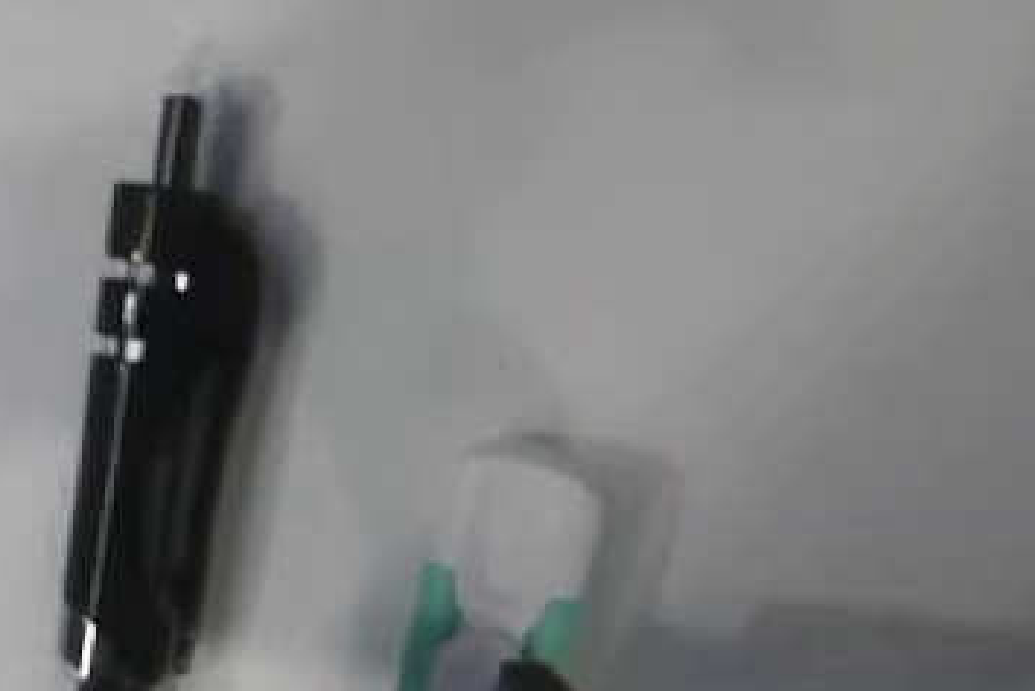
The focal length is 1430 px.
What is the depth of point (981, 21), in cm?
13.2
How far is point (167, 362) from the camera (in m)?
0.137
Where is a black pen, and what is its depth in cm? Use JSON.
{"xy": [153, 467], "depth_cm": 13.8}
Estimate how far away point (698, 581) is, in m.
0.141
